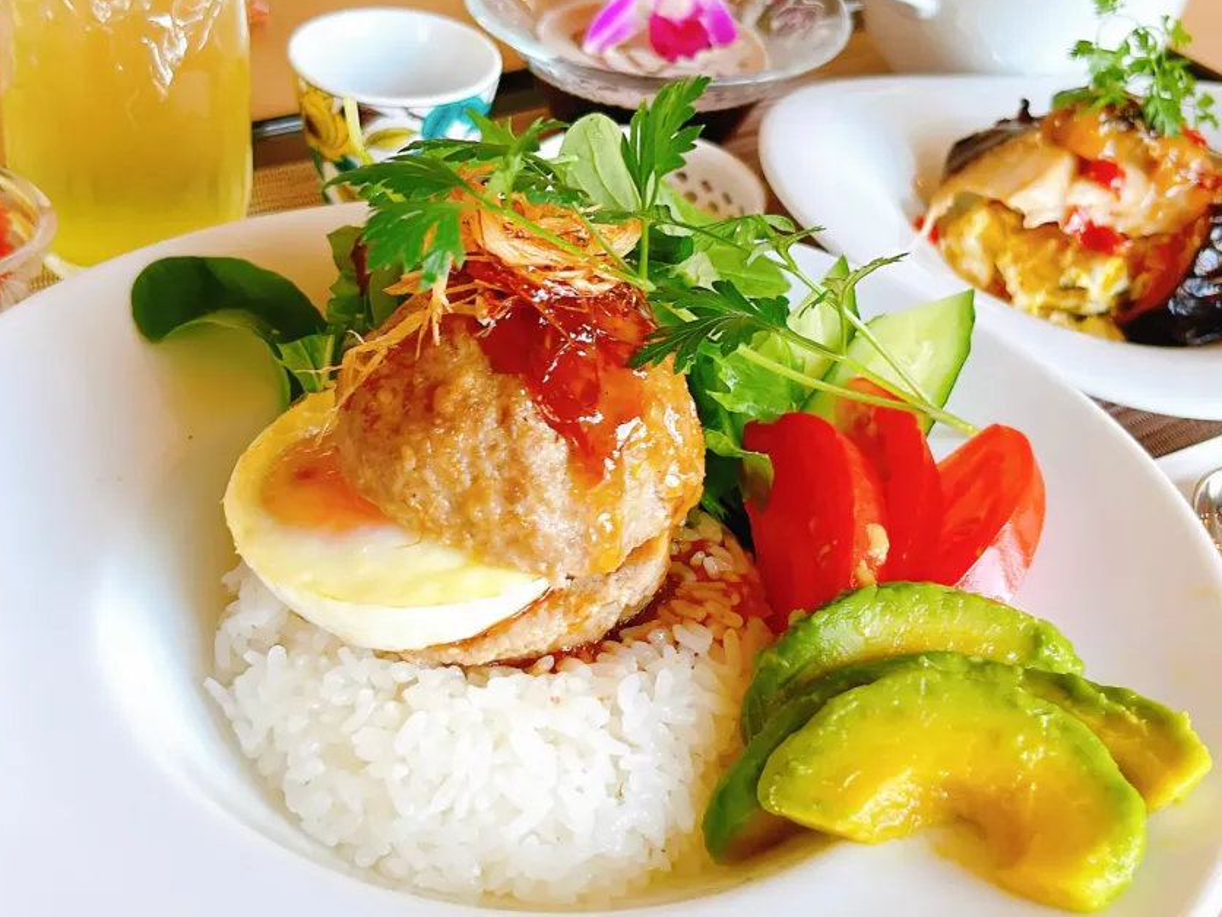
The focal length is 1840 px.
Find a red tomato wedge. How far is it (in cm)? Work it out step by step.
Position in the image: (814, 514)
Endpoints: (807, 414), (819, 606)
Apparent size = sqrt((819 - 807)^2 + (606 - 414)^2) = 192 px
Actual size: about 3.9 cm
Depth = focal length * actual size / apparent size = 1840 * 3.9 / 192 = 37.4 cm
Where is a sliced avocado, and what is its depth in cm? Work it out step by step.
Position in the image: (1098, 708)
Endpoints: (721, 778), (1186, 717)
Apparent size = sqrt((1186 - 721)^2 + (778 - 717)^2) = 469 px
Actual size: about 8.1 cm
Depth = focal length * actual size / apparent size = 1840 * 8.1 / 469 = 31.8 cm
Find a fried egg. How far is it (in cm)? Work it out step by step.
Position in the image: (355, 547)
Endpoints: (236, 468), (481, 632)
Apparent size = sqrt((481 - 236)^2 + (632 - 468)^2) = 295 px
Actual size: about 5.5 cm
Depth = focal length * actual size / apparent size = 1840 * 5.5 / 295 = 34.3 cm
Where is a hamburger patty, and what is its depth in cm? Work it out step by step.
Position in the image: (512, 462)
Endpoints: (339, 421), (693, 503)
Apparent size = sqrt((693 - 339)^2 + (503 - 421)^2) = 363 px
Actual size: about 6.6 cm
Depth = focal length * actual size / apparent size = 1840 * 6.6 / 363 = 33.5 cm
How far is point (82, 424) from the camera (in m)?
0.372
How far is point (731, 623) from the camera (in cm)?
37.7
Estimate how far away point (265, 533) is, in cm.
35.0
